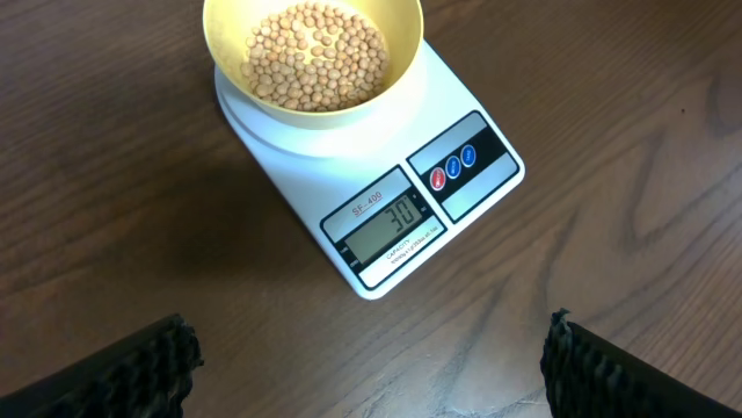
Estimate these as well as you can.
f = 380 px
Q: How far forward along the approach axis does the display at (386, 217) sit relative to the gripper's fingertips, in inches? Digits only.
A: 5.8
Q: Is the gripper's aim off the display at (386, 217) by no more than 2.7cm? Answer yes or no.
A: No
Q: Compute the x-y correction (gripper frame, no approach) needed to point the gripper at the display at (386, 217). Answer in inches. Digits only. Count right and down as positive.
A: (0.3, 1.6)
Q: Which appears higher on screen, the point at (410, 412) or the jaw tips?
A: The jaw tips
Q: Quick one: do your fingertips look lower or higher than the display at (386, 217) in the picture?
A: Lower
